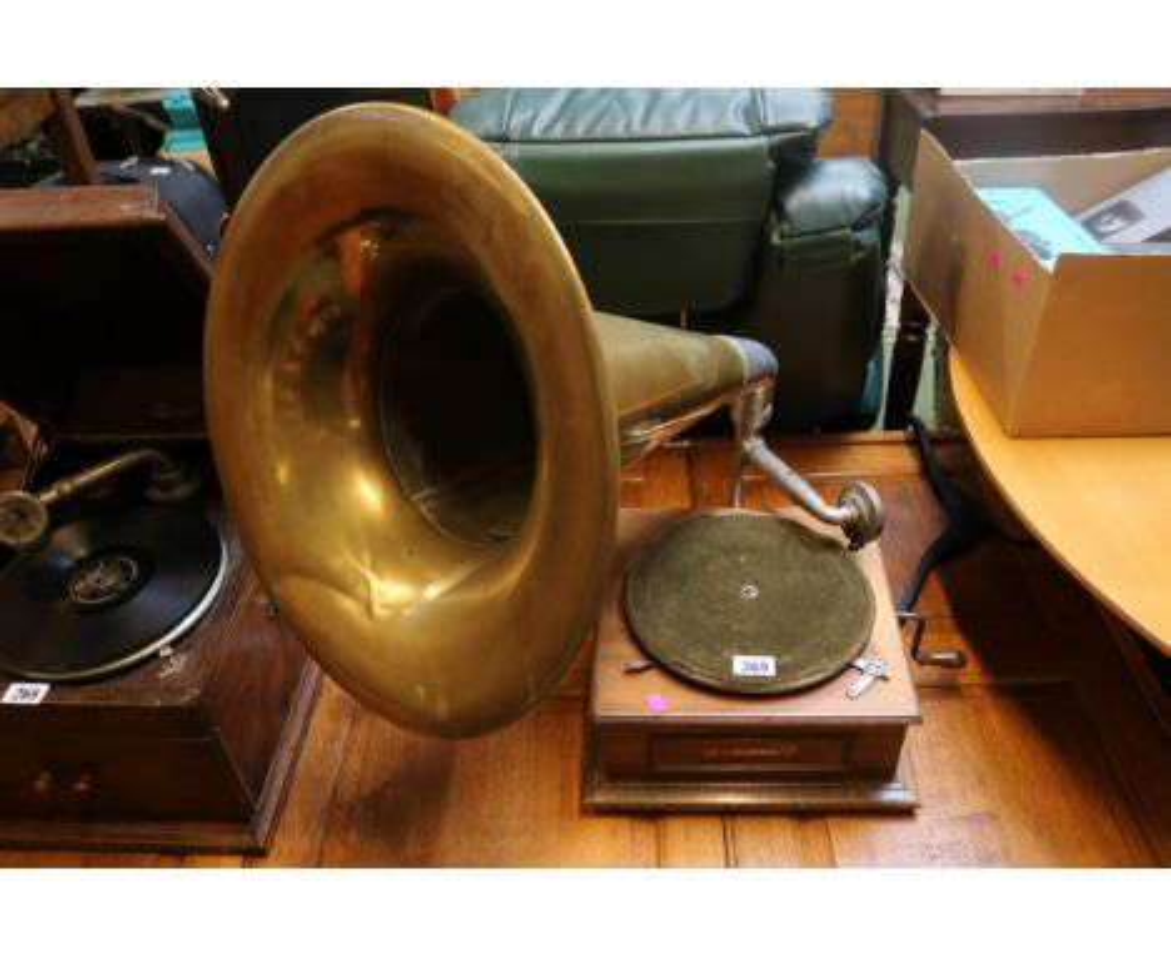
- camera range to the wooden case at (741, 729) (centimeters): 134
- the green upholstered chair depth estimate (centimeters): 160
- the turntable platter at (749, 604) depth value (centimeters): 140
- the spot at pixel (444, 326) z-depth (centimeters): 125
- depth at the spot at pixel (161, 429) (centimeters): 151
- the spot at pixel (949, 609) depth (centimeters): 160
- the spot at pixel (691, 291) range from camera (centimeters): 167
